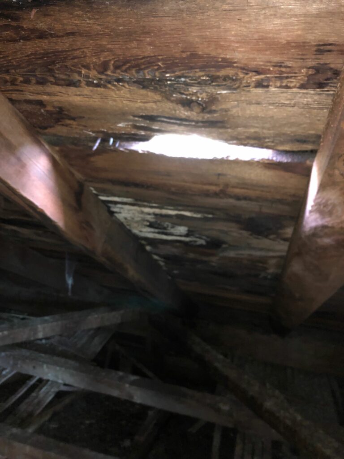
Estimate the distance from the camera to the hole in roof seen at (x=209, y=149).
That's 101.2 cm.
What size is the hole in roof seen at (x=209, y=149) along its longest edge?
Around 38.0 cm, longest side.
